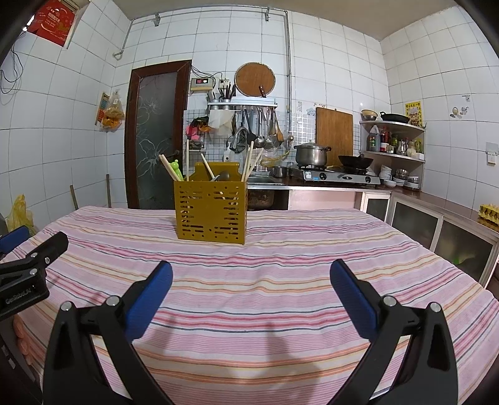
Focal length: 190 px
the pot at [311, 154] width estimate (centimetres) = 23.6
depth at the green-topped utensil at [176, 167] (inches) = 14.6
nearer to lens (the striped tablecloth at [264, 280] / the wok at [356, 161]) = striped tablecloth
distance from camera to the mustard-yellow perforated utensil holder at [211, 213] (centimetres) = 38.8
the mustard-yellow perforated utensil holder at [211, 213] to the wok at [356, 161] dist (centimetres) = 137.5
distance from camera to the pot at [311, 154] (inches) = 51.3
